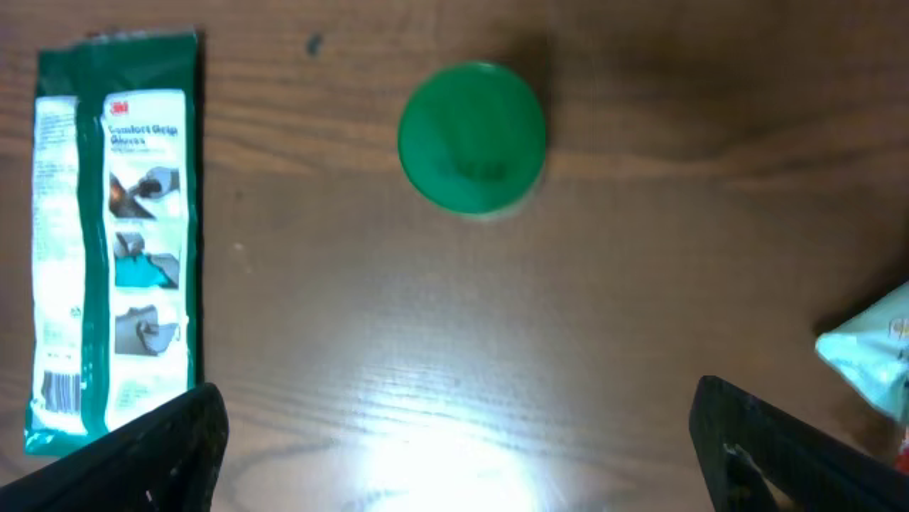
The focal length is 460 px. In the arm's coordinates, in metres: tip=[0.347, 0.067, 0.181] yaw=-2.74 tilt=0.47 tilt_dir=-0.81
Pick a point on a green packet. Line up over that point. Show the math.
Green packet: at (115, 221)
Where the gripper would land: (506, 314)
Offset right in the image ≈ -0.266 m
Offset up in the image ≈ 0.059 m
Image right, in the arm's axes = (cos(yaw), sin(yaw)) = (cos(-2.74), sin(-2.74)) = (-0.920, -0.391)
Image up, in the arm's axes = (-sin(yaw), cos(yaw)) = (0.391, -0.920)
Move = offset right × image right + offset up × image up = -0.266 × (-0.920, -0.391) + 0.059 × (0.391, -0.920) = (0.268, 0.050) m
Target = tip + move = (0.347, 0.067) + (0.268, 0.050) = (0.615, 0.117) m
Length of the move = √(0.268² + 0.050²) = 0.273 m
Lined up already (within 0.02 m)? 0.273 ≥ 0.02, so no
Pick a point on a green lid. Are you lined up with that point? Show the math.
Green lid: at (472, 130)
Where the gripper would land: (506, 314)
Offset right in the image ≈ -0.010 m
Offset up in the image ≈ 0.090 m
Image right, in the arm's axes = (cos(yaw), sin(yaw)) = (cos(-2.74), sin(-2.74)) = (-0.920, -0.391)
Image up, in the arm's axes = (-sin(yaw), cos(yaw)) = (0.391, -0.920)
Move = offset right × image right + offset up × image up = -0.010 × (-0.920, -0.391) + 0.090 × (0.391, -0.920) = (0.044, -0.079) m
Target = tip + move = (0.347, 0.067) + (0.044, -0.079) = (0.391, -0.012) m
Length of the move = √(0.044² + (-0.079)²) = 0.090 m
Lined up (within 0.02 m)? 0.090 ≥ 0.02, so no
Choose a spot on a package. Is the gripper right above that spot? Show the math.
Package: at (862, 347)
Where the gripper would land: (506, 314)
Offset right in the image ≈ 0.182 m
Offset up in the image ≈ -0.010 m
Image right, in the arm's axes = (cos(yaw), sin(yaw)) = (cos(-2.74), sin(-2.74)) = (-0.920, -0.391)
Image up, in the arm's axes = (-sin(yaw), cos(yaw)) = (0.391, -0.920)
Move = offset right × image right + offset up × image up = 0.182 × (-0.920, -0.391) + (-0.010) × (0.391, -0.920) = (-0.171, -0.062) m
Target = tip + move = (0.347, 0.067) + (-0.171, -0.062) = (0.176, 0.005) m
Length of the move = √((-0.171)² + (-0.062)²) = 0.182 m
Lined up (within 0.02 m)? 0.182 ≥ 0.02, so no
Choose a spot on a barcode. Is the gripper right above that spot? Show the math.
Barcode: at (61, 390)
Where the gripper would land: (506, 314)
Offset right in the image ≈ -0.315 m
Offset up in the image ≈ -0.062 m
Image right, in the arm's axes = (cos(yaw), sin(yaw)) = (cos(-2.74), sin(-2.74)) = (-0.920, -0.391)
Image up, in the arm's axes = (-sin(yaw), cos(yaw)) = (0.391, -0.920)
Move = offset right × image right + offset up × image up = -0.315 × (-0.920, -0.391) + (-0.062) × (0.391, -0.920) = (0.266, 0.180) m
Target = tip + move = (0.347, 0.067) + (0.266, 0.180) = (0.613, 0.247) m
Length of the move = √(0.266² + 0.180²) = 0.321 m
Lined up (within 0.02 m)? 0.321 ≥ 0.02, so no
